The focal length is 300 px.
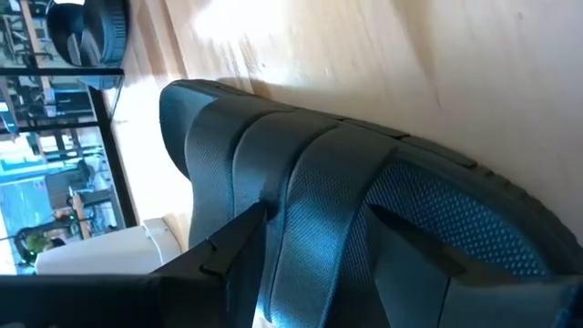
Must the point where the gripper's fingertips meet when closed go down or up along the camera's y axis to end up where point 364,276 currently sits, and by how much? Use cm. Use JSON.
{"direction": "down", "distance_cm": 2.0}

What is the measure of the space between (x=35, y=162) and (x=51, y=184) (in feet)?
0.866

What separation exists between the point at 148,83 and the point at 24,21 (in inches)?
142.80

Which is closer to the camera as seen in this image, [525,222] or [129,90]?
[525,222]

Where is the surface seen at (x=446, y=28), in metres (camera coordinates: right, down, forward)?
(0.052, -0.047, 0.100)

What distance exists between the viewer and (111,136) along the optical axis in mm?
550

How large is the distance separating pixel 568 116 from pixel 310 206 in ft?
0.268

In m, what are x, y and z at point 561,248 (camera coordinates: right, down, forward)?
(0.070, 0.021, 0.076)

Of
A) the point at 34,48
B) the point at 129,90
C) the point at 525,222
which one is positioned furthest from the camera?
the point at 34,48

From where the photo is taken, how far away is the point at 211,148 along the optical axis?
0.149 metres

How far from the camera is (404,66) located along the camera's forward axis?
0.372 ft

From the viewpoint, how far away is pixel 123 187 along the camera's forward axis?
0.544 metres

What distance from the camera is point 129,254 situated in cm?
33.2

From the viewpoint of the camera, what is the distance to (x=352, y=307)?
0.111 meters

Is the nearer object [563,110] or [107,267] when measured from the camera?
[563,110]

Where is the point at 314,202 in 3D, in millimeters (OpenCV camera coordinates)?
(8, 13, 109)

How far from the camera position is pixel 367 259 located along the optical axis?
0.101 m

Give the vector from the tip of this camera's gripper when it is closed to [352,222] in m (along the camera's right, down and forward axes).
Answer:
(0.010, 0.000, -0.008)

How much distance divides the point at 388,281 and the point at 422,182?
0.102ft

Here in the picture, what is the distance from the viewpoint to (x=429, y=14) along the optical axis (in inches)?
4.06

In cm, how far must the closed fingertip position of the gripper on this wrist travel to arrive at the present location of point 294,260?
2.3

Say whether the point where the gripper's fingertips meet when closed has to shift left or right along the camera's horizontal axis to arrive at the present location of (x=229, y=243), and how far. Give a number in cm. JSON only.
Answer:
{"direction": "left", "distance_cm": 2.6}

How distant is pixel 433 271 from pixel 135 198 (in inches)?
21.66

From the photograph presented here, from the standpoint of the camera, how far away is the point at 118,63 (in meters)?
0.418

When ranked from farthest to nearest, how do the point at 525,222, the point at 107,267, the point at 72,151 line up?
the point at 72,151 > the point at 107,267 > the point at 525,222

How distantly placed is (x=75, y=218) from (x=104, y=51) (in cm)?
333.6

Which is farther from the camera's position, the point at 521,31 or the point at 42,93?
the point at 42,93
